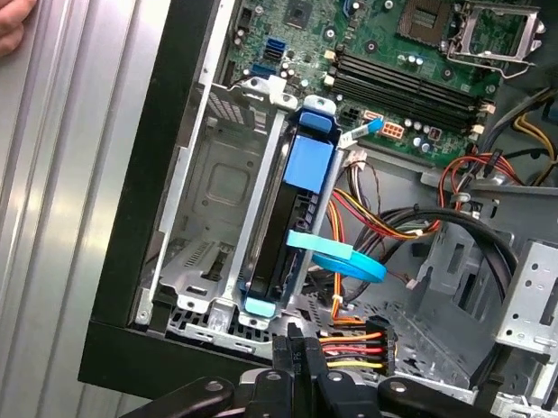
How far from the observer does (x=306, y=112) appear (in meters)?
0.190

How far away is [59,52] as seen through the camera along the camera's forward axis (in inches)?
13.02

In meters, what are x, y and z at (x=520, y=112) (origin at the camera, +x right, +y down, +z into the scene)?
(0.218, -0.087, 0.321)

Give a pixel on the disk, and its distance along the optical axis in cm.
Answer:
(298, 211), 20.0 cm

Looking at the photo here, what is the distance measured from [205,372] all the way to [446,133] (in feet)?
0.970

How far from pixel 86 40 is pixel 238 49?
14.4 centimetres

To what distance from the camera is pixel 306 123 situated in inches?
7.35

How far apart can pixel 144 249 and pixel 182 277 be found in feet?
0.154

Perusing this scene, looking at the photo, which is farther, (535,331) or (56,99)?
(56,99)

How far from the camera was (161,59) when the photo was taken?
0.551ft

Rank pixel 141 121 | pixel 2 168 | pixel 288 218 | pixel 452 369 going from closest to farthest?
1. pixel 141 121
2. pixel 288 218
3. pixel 452 369
4. pixel 2 168

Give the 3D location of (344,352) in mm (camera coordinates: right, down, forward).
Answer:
(31, 68, 167)

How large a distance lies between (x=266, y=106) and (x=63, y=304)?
0.302m

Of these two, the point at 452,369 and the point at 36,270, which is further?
the point at 36,270

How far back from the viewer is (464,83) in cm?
33.4

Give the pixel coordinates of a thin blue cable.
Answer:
[339, 255]

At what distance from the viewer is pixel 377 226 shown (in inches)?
11.47

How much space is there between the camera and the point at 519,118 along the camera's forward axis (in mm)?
319

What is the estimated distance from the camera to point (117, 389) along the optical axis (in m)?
0.184
